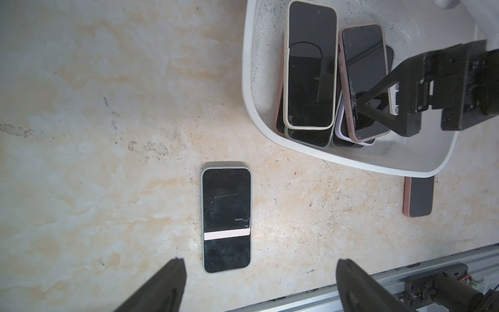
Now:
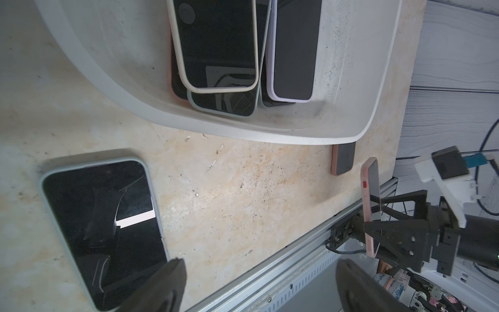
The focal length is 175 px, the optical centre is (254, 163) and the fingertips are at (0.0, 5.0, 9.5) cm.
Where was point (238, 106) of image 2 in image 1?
[317, 139]
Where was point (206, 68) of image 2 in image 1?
[299, 114]
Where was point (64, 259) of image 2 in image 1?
[197, 225]
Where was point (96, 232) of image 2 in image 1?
[217, 211]
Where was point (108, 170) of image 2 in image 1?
[232, 172]
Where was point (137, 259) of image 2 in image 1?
[233, 240]
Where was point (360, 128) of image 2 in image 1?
[433, 165]
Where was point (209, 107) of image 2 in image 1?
[297, 138]
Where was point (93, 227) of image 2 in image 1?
[217, 207]
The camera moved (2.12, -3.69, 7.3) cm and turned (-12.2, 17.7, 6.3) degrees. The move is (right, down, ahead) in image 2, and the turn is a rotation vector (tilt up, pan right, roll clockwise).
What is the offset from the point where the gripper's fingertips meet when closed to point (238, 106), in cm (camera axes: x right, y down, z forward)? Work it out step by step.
Match in image 1: (317, 139)
Lens distortion: small
Corrected for the turn = (317, 139) rotated by (12.2, -17.7, -6.3) degrees = (257, 98)
Shift in x = 257 − 238 = 19 px
Pixels from centre = 257 − 254 = 3 px
Depth = (focal length × move right − pixels from centre × move ahead) / shift = (175 × 2.12 − 3 × 7.3) / 19 = (371 − 21.9) / 19 = 349.1 / 19 = 18.4 cm
Right of the camera ≈ -1.6 cm
Down from the camera ≈ -5.6 cm
From the fingertips = (right, down, depth) − fingertips = (-1.6, -5.6, 18.4) − (0.0, 5.0, 9.5) = (-1.6, -10.6, 8.9) cm
Is that point where the fingertips would close? no
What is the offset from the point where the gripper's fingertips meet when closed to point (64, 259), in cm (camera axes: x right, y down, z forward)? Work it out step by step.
Match in image 1: (197, 225)
Lens distortion: small
Corrected for the turn = (197, 225) rotated by (12.2, -17.7, -6.3) degrees = (140, 201)
Shift in x = 140 − 64 = 76 px
Pixels from centre = 140 − 254 = -114 px
Depth = (focal length × move right − pixels from centre × move ahead) / shift = (175 × 2.12 − (-114) × 7.3) / 76 = (371 − (-832.2)) / 76 = 1203.2 / 76 = 15.8 cm
Right of the camera ≈ -17.3 cm
Down from the camera ≈ 8.1 cm
From the fingertips = (right, down, depth) − fingertips = (-17.3, 8.1, 15.8) − (0.0, 5.0, 9.5) = (-17.3, 3.1, 6.3) cm
Is that point where the fingertips would close? no
